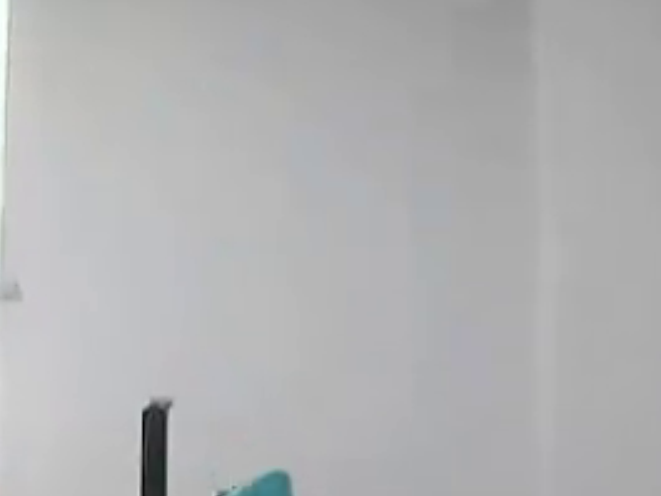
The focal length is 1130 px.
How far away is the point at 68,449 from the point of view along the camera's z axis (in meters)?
1.482

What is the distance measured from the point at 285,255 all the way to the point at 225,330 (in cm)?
12.3

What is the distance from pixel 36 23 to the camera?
4.915ft

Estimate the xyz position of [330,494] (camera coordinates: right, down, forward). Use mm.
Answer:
(0, 311, 1407)

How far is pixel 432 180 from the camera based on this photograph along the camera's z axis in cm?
138.4

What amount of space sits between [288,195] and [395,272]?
0.547ft

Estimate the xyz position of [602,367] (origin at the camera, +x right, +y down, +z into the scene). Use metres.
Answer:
(0.298, 0.131, 1.226)

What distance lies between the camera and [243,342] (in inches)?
56.42

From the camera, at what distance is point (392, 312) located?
1394 millimetres

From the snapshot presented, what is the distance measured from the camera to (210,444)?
1.436m

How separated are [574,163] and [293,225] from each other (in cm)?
37.1

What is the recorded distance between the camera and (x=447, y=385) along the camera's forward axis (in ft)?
4.520

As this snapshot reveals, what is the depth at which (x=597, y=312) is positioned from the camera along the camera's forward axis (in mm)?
1227

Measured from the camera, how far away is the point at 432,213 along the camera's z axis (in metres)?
1.383

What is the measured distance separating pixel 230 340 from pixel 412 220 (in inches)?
10.92

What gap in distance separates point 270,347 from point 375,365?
136 mm

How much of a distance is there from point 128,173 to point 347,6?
13.70 inches

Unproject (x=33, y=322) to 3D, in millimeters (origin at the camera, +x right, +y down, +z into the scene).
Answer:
(-389, 99, 1493)
